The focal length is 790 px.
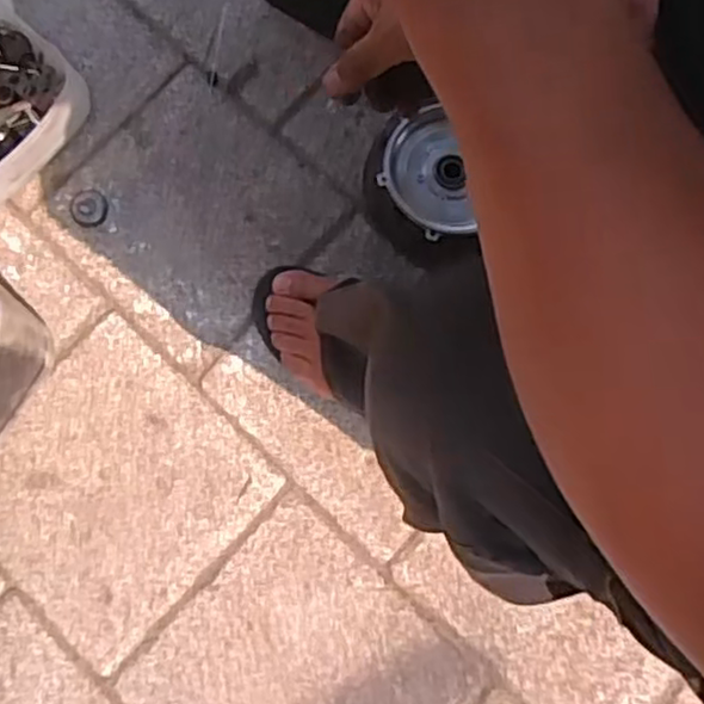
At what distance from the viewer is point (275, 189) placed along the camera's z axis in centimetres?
80.9

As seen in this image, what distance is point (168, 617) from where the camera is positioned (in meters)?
0.757

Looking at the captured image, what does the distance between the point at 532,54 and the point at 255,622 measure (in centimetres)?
64.8

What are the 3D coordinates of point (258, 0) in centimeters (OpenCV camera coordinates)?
(-10.3, -38.6, 80.7)

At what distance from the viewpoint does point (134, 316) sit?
0.775 metres

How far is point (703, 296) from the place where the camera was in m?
0.235

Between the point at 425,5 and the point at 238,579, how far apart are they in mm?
640

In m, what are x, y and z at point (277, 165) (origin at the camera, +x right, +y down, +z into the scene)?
(-0.082, -0.201, 0.810)

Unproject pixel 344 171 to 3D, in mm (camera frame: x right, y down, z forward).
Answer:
(-12, -198, 832)

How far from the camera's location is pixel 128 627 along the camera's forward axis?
75.1 centimetres

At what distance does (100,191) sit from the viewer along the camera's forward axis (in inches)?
30.60

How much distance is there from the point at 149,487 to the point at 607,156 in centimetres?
62.1

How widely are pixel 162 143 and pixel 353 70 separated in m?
0.340

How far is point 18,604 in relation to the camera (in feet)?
2.435

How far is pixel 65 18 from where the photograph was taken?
0.795 m

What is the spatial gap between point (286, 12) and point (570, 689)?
718 millimetres

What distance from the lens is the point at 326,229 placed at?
2.643ft

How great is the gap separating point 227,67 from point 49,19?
0.211 metres
